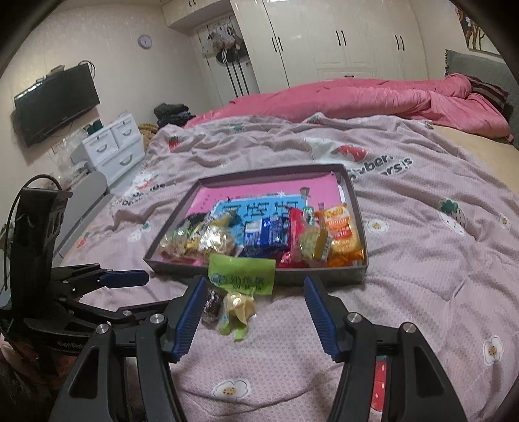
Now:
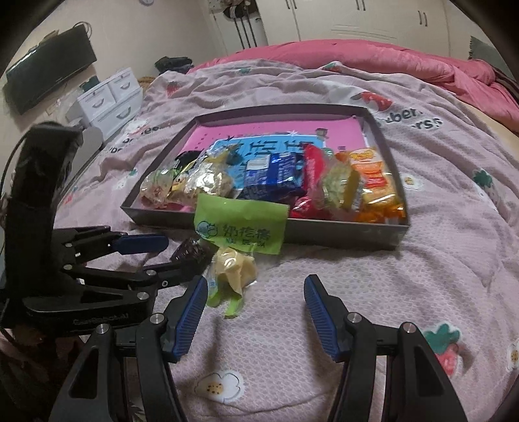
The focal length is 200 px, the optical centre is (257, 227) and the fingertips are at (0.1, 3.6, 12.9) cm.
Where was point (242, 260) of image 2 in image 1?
[245, 299]
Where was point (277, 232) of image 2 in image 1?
[269, 279]
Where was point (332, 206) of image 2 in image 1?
[307, 258]
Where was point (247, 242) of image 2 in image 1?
[248, 287]
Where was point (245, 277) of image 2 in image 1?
[248, 312]
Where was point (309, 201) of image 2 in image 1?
[291, 256]
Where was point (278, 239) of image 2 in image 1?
[270, 283]
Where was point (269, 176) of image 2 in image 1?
[262, 237]
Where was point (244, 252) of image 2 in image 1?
[246, 294]
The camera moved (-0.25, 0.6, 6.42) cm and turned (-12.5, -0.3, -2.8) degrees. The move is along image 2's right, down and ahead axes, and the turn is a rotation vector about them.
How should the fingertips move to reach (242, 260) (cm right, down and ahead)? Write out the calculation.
In image 1: (245, 299)
Lens distortion: small
Without the rotation = (245, 299) rotated by (12.5, 0.3, 2.8) degrees = (244, 252)
Disparity in y = 252 - 260 = -8 px, too small to triangulate
Depth: about 14.4 cm
Right of the camera = (x - centre x) * depth / focal length = (242 - 257) * 14.4 / 200 = -1.1 cm
Down from the camera = (y - centre y) * depth / focal length = (260 - 227) * 14.4 / 200 = 2.4 cm
From the fingertips = (right, down, depth) - fingertips = (-1.1, 2.4, 14.4) - (0.1, 3.6, 12.9) = (-1.2, -1.2, 1.5) cm
Between the fingers? no
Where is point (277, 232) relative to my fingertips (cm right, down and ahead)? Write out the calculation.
In image 1: (269, 279)
Lens distortion: small
Without the rotation = (269, 279) rotated by (12.5, 0.3, 2.8) degrees = (268, 235)
Disparity in x = 268 - 277 = -9 px, too small to triangulate
Depth: about 14.8 cm
Right of the camera = (x - centre x) * depth / focal length = (277 - 257) * 14.8 / 200 = 1.5 cm
Down from the camera = (y - centre y) * depth / focal length = (232 - 227) * 14.8 / 200 = 0.4 cm
From the fingertips = (right, down, depth) - fingertips = (1.5, 0.4, 14.8) - (0.1, 3.6, 12.9) = (1.4, -3.2, 1.9) cm
Between the fingers? no
